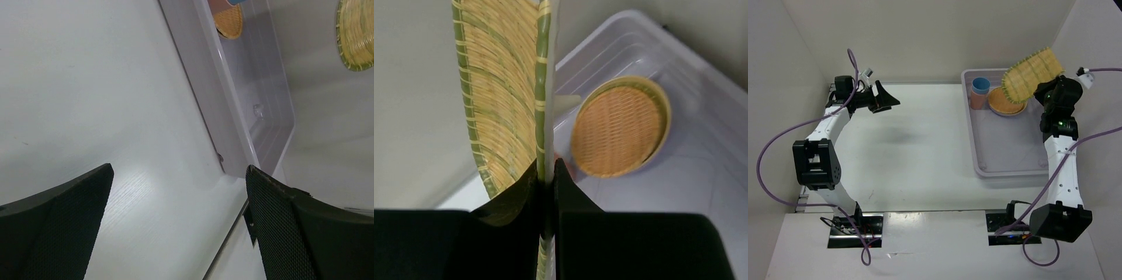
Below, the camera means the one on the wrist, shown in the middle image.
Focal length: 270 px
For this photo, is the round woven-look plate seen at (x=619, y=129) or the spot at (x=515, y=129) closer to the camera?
The spot at (x=515, y=129).
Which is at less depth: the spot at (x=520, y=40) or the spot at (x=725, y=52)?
The spot at (x=520, y=40).
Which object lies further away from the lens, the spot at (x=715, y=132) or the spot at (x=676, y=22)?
The spot at (x=676, y=22).
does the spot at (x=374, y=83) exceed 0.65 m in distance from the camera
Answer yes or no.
No.
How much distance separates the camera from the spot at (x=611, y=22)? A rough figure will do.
Approximately 0.50 m.
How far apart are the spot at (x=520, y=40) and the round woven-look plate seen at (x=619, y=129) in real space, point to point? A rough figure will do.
Approximately 0.39 m.
